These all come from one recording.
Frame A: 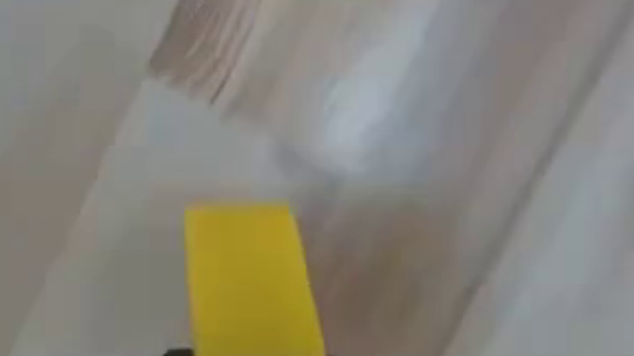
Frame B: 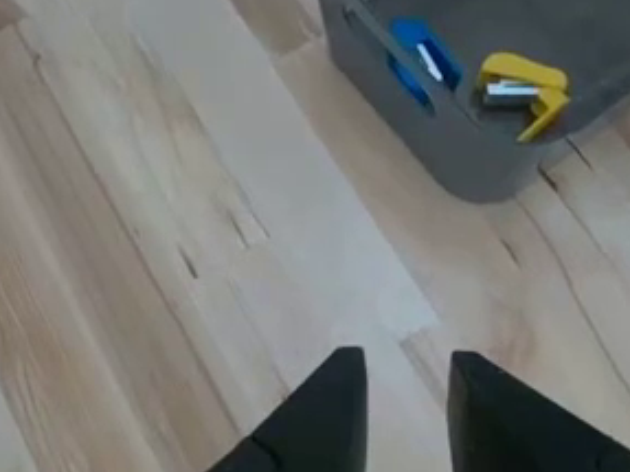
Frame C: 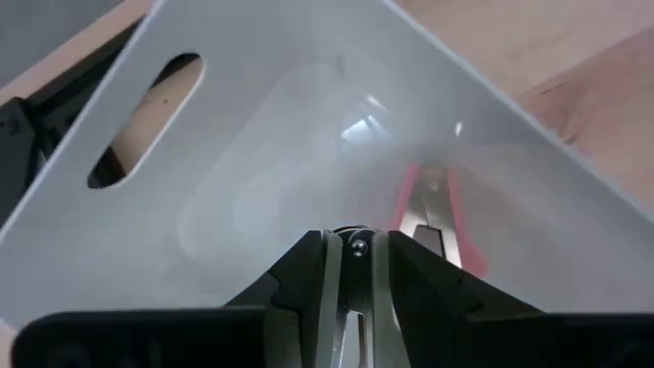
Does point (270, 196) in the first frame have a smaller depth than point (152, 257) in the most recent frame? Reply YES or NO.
YES
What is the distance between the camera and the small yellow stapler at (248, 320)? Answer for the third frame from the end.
97 mm
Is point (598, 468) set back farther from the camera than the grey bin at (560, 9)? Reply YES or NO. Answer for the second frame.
NO
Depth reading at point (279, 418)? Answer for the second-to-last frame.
80 mm
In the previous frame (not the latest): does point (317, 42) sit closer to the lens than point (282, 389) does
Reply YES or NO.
NO
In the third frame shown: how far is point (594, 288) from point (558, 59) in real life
105 mm
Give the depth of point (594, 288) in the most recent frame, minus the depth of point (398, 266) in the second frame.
-168 mm
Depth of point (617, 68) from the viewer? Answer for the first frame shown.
154 mm
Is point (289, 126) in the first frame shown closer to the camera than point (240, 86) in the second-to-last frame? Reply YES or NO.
YES
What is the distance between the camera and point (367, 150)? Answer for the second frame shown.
336 mm
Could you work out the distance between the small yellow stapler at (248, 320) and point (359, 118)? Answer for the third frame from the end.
57 mm
